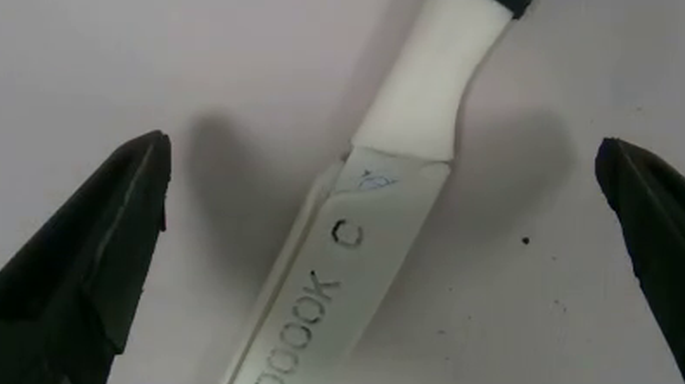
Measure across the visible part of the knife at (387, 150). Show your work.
Real size: about 2.8 cm
Endpoints: (356, 133), (444, 181)
Apparent size = sqrt((444 - 356)^2 + (181 - 133)^2) = 100 px
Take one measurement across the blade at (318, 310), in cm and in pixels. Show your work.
Real size: about 2.9 cm
Endpoints: (268, 284), (360, 332)
Apparent size = sqrt((360 - 268)^2 + (332 - 284)^2) = 104 px
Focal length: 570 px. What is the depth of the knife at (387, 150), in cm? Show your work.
Distance from the camera = focal length * real size / apparent size = 570 * 2.8 / 100 = 16.0 cm
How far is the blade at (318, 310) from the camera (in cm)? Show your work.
Distance from the camera = focal length * real size / apparent size = 570 * 2.9 / 104 = 15.9 cm
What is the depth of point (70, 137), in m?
0.16
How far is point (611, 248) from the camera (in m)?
0.16
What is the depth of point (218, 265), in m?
0.16
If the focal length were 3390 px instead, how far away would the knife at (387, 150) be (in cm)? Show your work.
Distance from the camera = focal length * real size / apparent size = 3390 * 2.8 / 100 = 94.9 cm
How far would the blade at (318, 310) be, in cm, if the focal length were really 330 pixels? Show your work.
Distance from the camera = focal length * real size / apparent size = 330 * 2.9 / 104 = 9.2 cm
